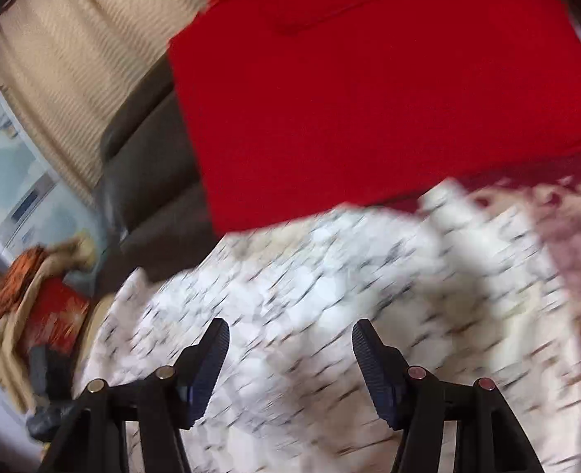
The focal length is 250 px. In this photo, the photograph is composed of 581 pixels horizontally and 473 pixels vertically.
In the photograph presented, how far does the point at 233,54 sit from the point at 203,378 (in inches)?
20.13

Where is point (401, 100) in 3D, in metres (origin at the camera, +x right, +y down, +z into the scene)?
(0.166, -0.207, 0.313)

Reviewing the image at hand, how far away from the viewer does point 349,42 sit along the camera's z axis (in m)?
0.319

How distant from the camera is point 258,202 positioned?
1.363ft

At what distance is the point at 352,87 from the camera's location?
1.105 feet

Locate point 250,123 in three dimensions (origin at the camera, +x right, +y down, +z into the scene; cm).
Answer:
(-6.7, -19.4, 39.6)

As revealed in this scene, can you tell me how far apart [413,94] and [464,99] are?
83mm

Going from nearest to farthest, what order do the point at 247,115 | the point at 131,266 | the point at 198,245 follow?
the point at 247,115 < the point at 198,245 < the point at 131,266

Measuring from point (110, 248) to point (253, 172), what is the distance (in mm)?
693

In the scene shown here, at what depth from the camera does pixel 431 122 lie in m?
0.301

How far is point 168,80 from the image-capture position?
0.478 m

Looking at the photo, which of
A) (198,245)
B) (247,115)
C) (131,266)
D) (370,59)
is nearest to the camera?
(370,59)

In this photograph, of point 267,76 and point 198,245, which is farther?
point 198,245

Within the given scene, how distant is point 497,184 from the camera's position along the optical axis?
21.5 cm

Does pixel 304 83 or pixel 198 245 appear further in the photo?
pixel 198 245

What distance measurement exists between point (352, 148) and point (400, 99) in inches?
4.41

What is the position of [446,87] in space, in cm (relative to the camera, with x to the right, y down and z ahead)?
(23.4, -22.9, 27.7)

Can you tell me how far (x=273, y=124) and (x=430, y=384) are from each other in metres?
0.404

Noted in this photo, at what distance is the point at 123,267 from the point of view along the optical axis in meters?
0.651

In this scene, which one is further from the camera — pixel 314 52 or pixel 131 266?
pixel 131 266

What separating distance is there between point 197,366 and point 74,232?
47.23 inches

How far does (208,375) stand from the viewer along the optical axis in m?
0.084

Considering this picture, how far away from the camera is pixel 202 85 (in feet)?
1.353
